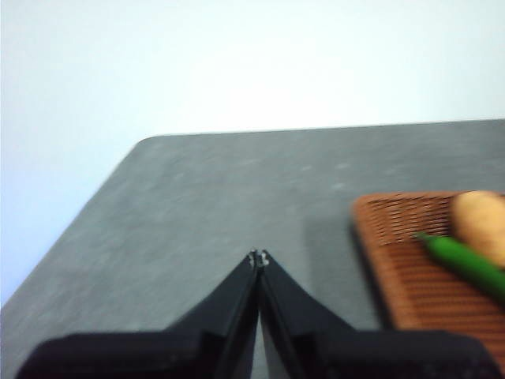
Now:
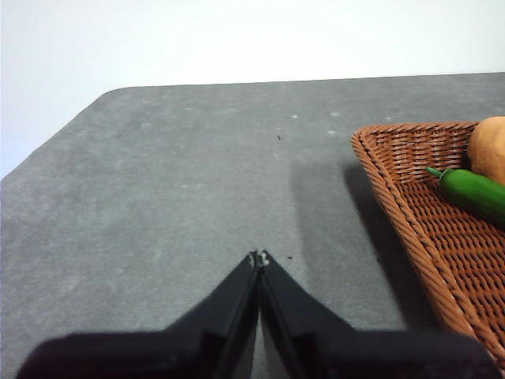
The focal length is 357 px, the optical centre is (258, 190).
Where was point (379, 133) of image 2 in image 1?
[376, 201]
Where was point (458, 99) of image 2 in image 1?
[454, 150]
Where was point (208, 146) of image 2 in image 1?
[233, 199]
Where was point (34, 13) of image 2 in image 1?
[80, 74]
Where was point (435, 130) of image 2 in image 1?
[426, 199]
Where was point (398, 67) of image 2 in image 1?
[400, 116]
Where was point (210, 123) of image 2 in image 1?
[233, 175]
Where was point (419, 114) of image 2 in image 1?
[417, 168]
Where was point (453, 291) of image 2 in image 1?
hidden
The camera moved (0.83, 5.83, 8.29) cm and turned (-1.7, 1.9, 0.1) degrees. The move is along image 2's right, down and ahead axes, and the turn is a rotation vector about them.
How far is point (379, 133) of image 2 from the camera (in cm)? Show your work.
Match in image 1: (376, 201)
Lens distortion: small
With the camera's turn undone = (376, 201) rotated by (1.7, -1.9, -0.1) degrees = (363, 190)
Parallax in y = 190 - 133 = 57 px
Pixels from centre = 190 - 190 = 0 px
Depth = (focal length · move down - pixels from centre · move ahead) / parallax = (357 · 5.83 - 0 · 8.29) / 57 = (2081.31 - 0) / 57 = 2081.31 / 57 = 36.5 cm
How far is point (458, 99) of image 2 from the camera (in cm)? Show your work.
Match in image 1: (454, 150)
Lens distortion: small
With the camera's turn undone = (454, 150) rotated by (1.7, -1.9, -0.1) degrees = (439, 140)
Parallax in y = 140 - 99 = 41 px
Pixels from centre = 140 - 190 = -50 px
Depth = (focal length · move down - pixels from centre · move ahead) / parallax = (357 · 5.83 - (-50) · 8.29) / 41 = (2081.31 - (-414.5)) / 41 = 2495.81 / 41 = 60.9 cm
